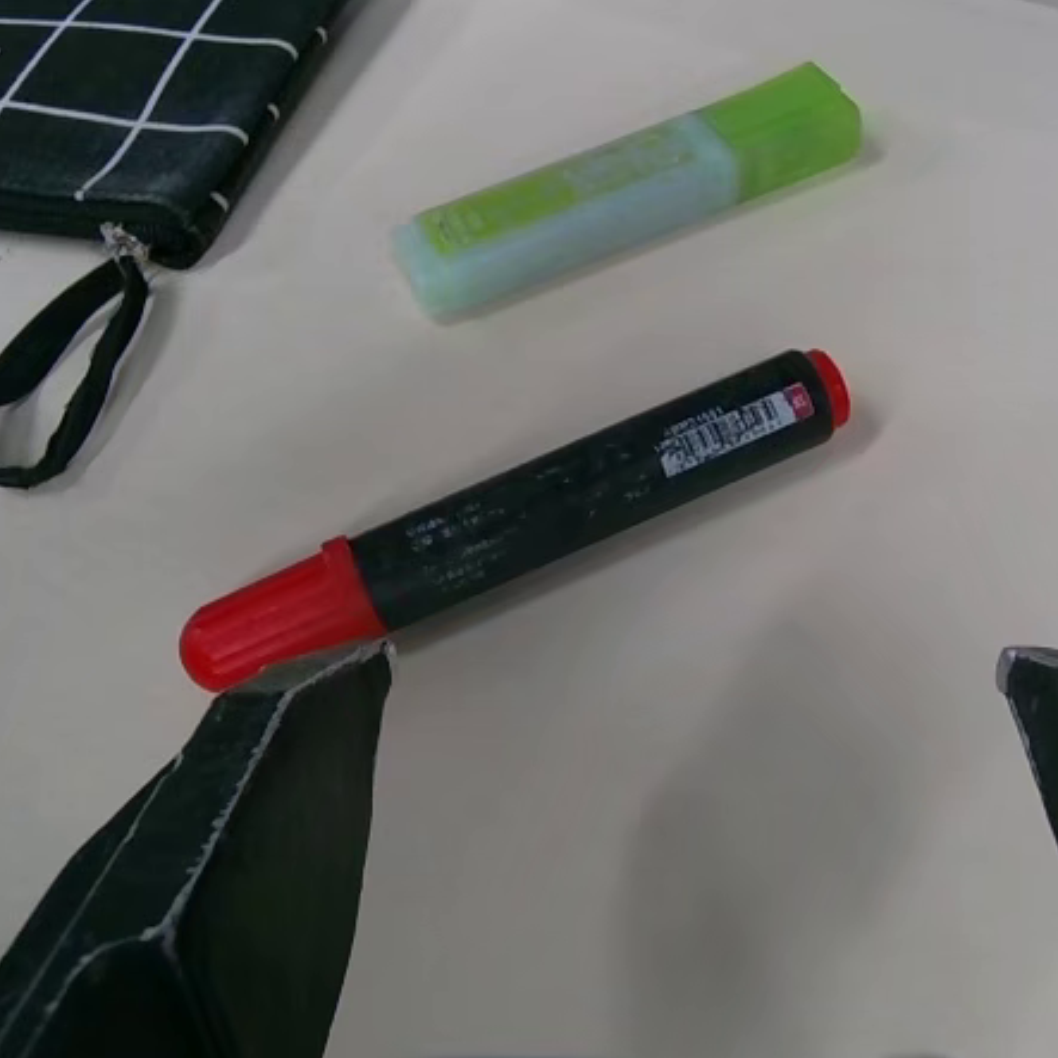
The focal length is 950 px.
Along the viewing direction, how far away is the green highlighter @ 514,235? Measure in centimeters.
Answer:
roughly 20.9 cm
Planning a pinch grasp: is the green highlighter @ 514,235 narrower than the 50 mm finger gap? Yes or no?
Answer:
yes
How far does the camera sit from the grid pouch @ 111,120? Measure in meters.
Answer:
roughly 0.237 m
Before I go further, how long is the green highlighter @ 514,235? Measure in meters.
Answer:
roughly 0.114 m
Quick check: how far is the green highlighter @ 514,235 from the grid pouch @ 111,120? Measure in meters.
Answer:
roughly 0.116 m
